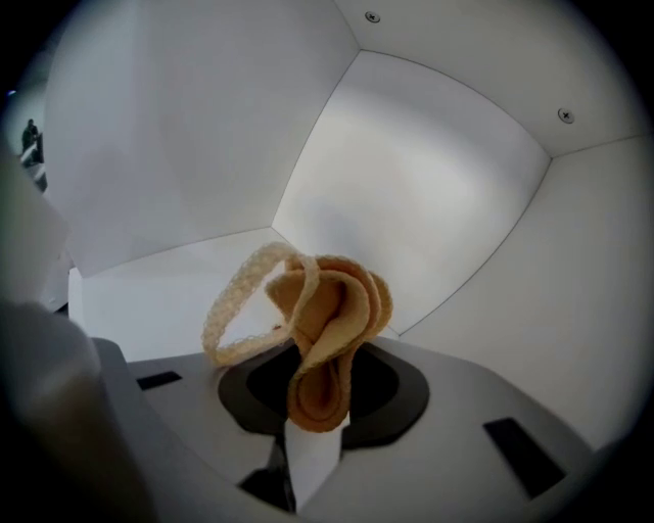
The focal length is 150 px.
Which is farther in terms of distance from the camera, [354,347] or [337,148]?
[337,148]

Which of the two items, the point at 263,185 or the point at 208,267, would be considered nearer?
the point at 208,267

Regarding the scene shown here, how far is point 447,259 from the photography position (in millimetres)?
137

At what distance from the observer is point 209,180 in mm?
116

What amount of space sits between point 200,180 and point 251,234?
0.339 feet

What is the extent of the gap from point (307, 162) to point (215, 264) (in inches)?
6.45

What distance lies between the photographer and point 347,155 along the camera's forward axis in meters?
0.16

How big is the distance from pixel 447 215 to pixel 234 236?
24.5 centimetres

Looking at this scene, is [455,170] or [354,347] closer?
[354,347]

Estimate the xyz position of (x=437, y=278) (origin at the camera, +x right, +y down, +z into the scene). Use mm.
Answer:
(122, 23, 146)

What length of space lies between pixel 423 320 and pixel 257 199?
257 millimetres

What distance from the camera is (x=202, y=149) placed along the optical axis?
9.1 centimetres

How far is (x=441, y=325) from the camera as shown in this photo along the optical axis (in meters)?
0.13

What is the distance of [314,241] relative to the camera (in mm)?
211

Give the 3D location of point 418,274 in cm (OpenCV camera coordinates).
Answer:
(10.3, 1.9, 15.7)

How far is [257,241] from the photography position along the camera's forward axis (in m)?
0.20

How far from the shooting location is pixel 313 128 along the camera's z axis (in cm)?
16.3
